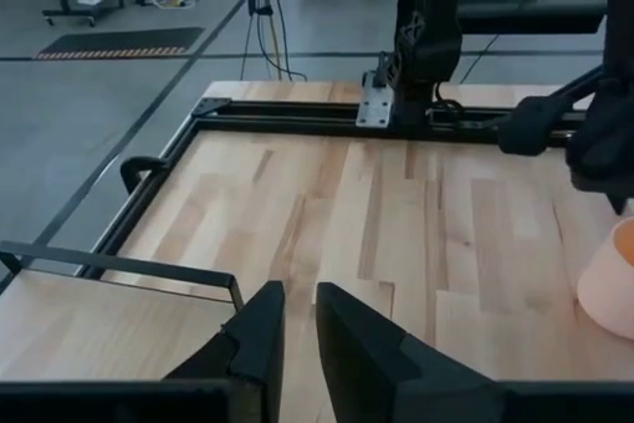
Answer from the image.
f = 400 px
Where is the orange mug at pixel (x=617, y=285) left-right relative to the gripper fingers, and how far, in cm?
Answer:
Right 30.1 centimeters
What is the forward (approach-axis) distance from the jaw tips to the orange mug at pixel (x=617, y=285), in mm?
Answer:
217 millimeters
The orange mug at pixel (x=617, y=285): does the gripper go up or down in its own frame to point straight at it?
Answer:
Down
